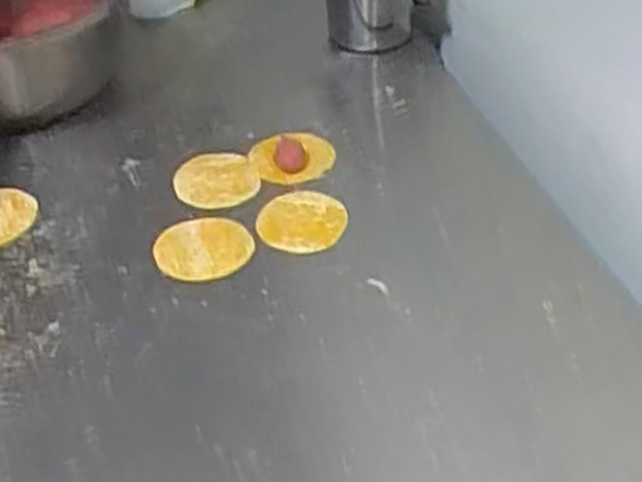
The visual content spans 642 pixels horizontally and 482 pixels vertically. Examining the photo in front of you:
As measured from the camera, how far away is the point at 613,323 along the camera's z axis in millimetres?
672

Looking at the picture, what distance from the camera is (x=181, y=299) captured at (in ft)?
2.464

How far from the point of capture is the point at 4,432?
25.61 inches

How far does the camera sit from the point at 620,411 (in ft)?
2.037

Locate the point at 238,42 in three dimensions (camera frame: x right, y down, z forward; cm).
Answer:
(-10.6, -25.9, 115.1)

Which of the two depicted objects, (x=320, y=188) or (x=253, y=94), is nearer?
(x=320, y=188)

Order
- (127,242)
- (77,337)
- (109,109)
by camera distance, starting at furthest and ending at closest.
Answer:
(109,109) → (127,242) → (77,337)

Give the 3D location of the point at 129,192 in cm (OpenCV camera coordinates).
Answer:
(-18.9, -4.8, 88.6)

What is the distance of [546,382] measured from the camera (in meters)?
0.648

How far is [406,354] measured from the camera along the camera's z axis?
2.204ft

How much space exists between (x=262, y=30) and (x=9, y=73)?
319 millimetres

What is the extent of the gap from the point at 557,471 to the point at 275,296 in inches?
10.73

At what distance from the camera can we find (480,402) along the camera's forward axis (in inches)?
25.15

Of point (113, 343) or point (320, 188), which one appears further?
point (320, 188)

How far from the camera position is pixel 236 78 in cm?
115.4

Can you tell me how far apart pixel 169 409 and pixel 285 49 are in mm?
591

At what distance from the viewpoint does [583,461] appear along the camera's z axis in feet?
1.952

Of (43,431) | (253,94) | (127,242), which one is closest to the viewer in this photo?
(43,431)

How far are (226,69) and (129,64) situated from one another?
0.430 feet

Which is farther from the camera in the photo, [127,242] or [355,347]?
[127,242]

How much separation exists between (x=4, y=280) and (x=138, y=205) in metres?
0.146

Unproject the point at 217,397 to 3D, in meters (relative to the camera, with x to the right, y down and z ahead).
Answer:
(-0.076, 0.116, 0.657)

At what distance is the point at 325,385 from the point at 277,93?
522 mm
